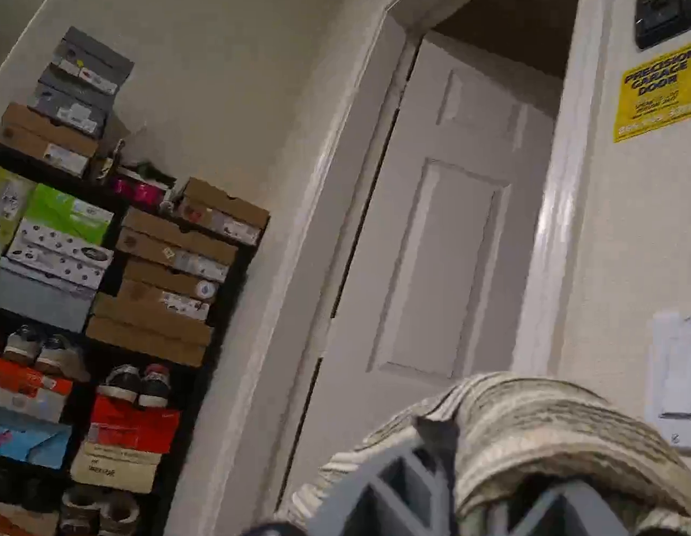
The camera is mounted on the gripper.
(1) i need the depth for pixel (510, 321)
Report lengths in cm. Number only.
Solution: 129.5
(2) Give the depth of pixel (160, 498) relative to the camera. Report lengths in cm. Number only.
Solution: 137.9
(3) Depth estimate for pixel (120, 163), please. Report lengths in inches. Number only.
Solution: 61.2
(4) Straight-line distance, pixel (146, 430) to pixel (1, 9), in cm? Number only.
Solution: 324.3
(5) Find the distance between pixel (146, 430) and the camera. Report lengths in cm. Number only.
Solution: 138.0
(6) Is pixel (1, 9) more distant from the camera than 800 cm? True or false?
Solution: False
